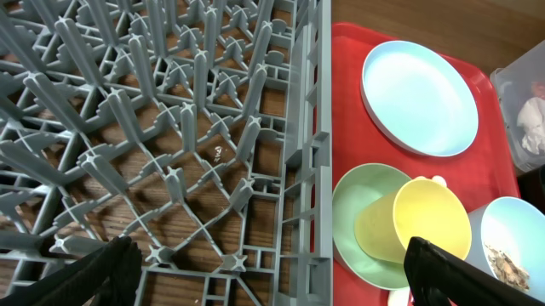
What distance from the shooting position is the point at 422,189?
24.0 cm

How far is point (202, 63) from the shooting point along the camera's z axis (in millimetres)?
231

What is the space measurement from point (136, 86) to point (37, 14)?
0.400 ft

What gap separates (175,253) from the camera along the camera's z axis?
0.249 meters

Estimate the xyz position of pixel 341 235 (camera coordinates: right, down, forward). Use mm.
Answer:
(74, 88, 296)

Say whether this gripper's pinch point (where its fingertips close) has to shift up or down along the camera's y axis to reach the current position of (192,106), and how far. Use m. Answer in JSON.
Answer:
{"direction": "up", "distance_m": 0.069}

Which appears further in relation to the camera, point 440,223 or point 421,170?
point 421,170

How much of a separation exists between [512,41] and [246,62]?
0.544 metres

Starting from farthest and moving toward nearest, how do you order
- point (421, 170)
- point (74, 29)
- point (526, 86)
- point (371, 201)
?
point (526, 86) > point (421, 170) > point (371, 201) > point (74, 29)

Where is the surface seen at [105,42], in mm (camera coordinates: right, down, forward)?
(-175, -117, 286)

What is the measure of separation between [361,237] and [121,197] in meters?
0.237

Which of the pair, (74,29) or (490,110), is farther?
(490,110)

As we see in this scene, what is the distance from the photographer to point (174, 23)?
321mm

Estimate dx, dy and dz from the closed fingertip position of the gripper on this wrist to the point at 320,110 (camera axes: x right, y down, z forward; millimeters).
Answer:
(40, -69, 133)

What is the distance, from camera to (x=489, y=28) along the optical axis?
52.7cm

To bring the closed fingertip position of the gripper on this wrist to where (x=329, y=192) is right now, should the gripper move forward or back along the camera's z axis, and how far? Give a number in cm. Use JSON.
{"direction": "forward", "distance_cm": 10.8}

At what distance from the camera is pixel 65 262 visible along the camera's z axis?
216 mm

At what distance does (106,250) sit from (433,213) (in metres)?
0.253

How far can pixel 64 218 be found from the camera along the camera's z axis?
0.714 feet

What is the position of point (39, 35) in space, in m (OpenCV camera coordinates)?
(-0.235, -0.120, 0.276)

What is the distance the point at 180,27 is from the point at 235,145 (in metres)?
0.164

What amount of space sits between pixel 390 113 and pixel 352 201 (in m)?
0.142

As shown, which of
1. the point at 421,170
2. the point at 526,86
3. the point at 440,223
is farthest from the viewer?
the point at 526,86

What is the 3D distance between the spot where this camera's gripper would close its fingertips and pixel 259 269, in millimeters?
172

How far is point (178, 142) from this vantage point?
0.290 metres

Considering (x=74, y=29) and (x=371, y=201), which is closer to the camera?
(x=74, y=29)

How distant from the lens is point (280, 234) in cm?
27.5
